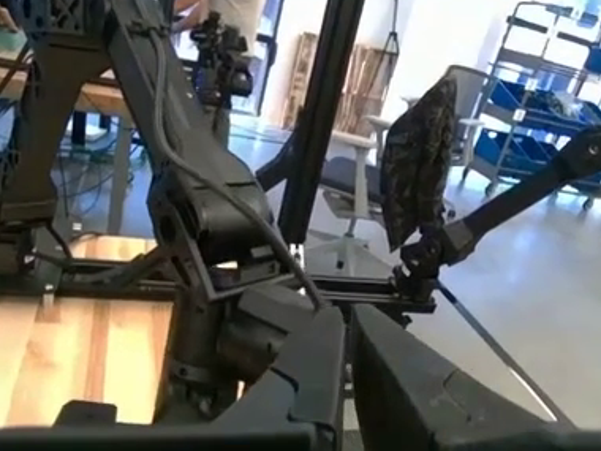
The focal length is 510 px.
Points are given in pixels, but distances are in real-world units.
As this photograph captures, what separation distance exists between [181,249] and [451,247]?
57.2 cm

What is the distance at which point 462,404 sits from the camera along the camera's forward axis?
63 millimetres

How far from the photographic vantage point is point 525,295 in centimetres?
310.8

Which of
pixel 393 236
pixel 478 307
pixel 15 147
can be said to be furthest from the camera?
pixel 478 307

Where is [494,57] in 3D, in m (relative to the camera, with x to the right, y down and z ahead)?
(1.695, -1.463, 4.491)

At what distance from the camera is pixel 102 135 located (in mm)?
3184

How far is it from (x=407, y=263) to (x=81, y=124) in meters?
2.78

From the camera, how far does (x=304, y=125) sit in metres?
0.67

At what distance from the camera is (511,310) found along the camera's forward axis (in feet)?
9.40

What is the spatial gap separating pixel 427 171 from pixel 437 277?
1423mm

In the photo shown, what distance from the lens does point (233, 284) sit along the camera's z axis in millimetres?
326

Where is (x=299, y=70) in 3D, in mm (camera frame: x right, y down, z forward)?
(-5, -1438, 4807)

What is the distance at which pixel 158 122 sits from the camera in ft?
1.16

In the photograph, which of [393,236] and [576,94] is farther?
[576,94]

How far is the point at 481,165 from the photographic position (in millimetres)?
4462

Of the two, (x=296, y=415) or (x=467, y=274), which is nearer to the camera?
(x=296, y=415)

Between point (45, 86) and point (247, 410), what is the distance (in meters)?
0.51

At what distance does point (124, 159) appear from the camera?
2033 millimetres

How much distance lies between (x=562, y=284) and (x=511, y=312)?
79.3 cm

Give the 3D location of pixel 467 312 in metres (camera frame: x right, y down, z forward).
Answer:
(0.881, 0.460, 2.680)

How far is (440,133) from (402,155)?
0.19 m

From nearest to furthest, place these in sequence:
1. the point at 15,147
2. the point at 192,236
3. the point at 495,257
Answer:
1. the point at 192,236
2. the point at 15,147
3. the point at 495,257
